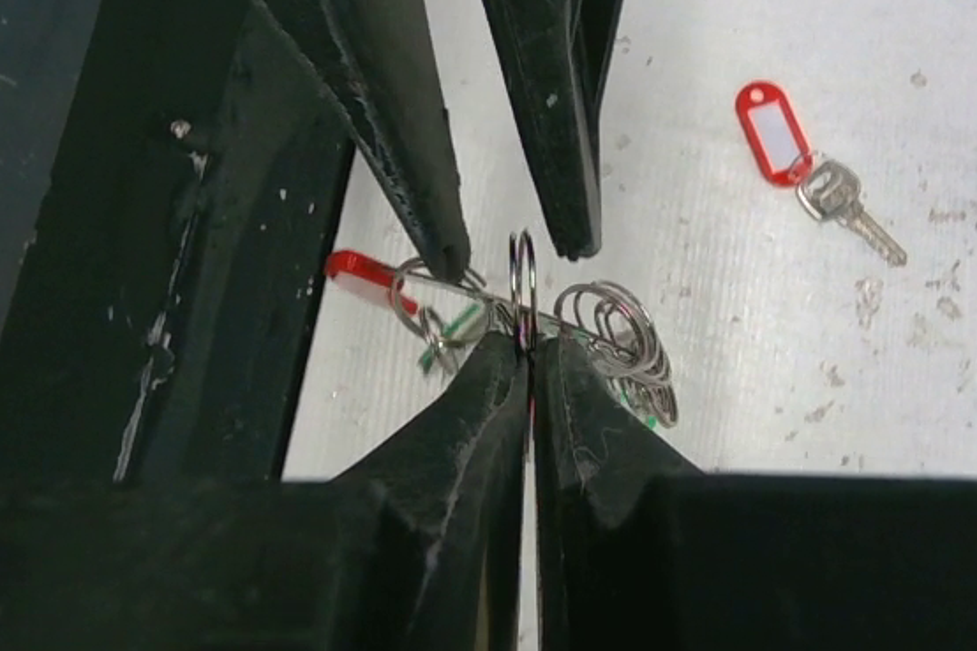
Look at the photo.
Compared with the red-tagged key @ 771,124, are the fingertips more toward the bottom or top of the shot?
Bottom.
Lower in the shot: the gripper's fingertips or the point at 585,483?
The point at 585,483.
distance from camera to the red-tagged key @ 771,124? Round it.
Approximately 13 inches.
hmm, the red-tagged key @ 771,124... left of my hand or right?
Right.
